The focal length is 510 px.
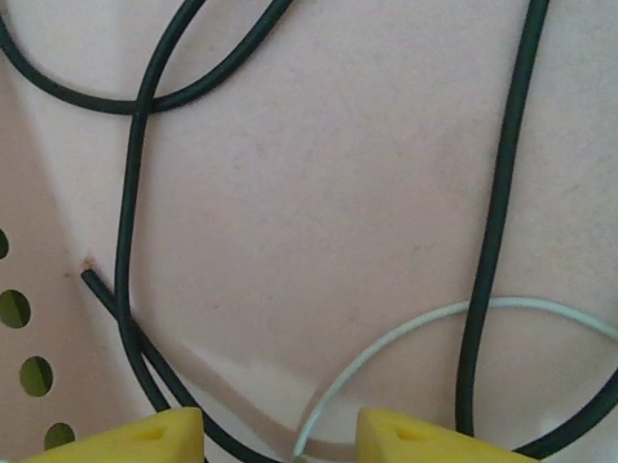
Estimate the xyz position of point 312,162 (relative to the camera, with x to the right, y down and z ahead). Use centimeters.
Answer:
(0.1, -1.4, 10.3)

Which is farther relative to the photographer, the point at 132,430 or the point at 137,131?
the point at 137,131

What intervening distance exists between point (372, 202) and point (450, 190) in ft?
0.049

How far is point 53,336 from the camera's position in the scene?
0.107 meters

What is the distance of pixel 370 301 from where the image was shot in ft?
0.339

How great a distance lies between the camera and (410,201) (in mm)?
100

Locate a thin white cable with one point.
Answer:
[398,331]

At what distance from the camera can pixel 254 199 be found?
0.107 meters

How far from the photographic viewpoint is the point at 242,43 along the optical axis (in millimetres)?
102

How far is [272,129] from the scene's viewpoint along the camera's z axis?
4.12 inches

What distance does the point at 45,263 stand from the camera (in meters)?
0.111

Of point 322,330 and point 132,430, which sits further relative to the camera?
point 322,330

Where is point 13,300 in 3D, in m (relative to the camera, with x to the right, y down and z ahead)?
(-0.064, 0.015, 0.104)

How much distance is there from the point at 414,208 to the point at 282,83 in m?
0.037

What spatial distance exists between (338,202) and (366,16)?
0.119 feet

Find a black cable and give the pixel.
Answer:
[132, 194]

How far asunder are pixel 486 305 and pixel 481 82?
0.136 feet

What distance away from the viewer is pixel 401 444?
7.5 centimetres

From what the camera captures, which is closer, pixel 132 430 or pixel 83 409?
pixel 132 430
